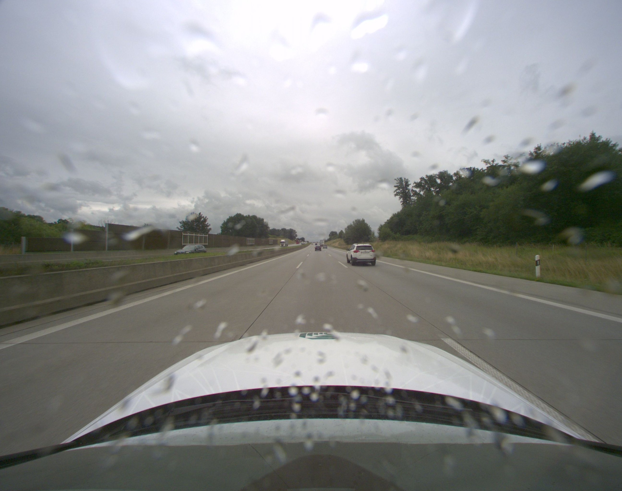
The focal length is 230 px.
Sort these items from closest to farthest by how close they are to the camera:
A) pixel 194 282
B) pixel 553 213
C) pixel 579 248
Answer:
pixel 194 282, pixel 579 248, pixel 553 213

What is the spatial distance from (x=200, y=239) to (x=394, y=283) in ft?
171

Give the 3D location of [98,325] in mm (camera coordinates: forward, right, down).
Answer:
(4553, -4242, 1577)

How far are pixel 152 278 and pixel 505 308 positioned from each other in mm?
11393

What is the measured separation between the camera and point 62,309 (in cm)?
577

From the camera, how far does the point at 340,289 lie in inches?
314

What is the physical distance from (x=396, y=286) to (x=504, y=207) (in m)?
34.4

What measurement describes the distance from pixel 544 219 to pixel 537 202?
8.09 ft

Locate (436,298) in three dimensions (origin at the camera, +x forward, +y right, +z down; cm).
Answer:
(663, 345, 152)

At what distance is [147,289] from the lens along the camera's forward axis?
338 inches

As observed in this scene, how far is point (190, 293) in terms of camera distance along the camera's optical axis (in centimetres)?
754

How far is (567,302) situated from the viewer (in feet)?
19.6

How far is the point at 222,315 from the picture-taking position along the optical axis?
5193mm

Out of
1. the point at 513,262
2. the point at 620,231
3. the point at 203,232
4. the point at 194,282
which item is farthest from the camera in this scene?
the point at 203,232

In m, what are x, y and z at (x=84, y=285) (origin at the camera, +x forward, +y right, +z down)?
(6.41, -6.35, 1.13)

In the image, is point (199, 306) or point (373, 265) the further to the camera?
point (373, 265)

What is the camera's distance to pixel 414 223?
7304 cm

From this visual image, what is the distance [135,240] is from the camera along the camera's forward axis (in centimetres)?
3362

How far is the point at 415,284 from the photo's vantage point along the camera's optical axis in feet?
29.5

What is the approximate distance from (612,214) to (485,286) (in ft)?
122

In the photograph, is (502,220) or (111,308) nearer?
(111,308)

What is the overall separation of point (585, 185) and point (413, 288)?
29.4 meters

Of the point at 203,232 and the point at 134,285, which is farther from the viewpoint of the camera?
the point at 203,232
